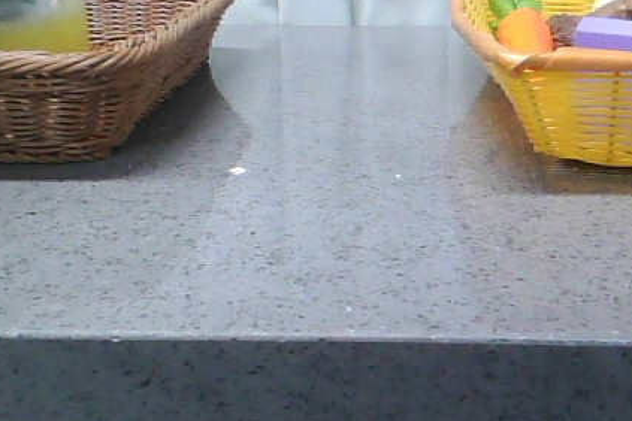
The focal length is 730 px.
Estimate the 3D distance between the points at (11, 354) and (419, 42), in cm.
67.7
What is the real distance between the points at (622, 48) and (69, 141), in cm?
29.2
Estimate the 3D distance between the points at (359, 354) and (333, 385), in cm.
1.6
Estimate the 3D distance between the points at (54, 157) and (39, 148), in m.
0.009
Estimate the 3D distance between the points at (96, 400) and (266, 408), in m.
0.061
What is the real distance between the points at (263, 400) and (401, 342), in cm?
5.4
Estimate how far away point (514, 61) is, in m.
0.325
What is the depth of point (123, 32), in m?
0.656
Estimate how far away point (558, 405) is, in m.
0.259
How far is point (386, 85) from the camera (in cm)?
85.9
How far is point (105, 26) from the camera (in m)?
0.659
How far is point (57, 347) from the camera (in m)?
0.254
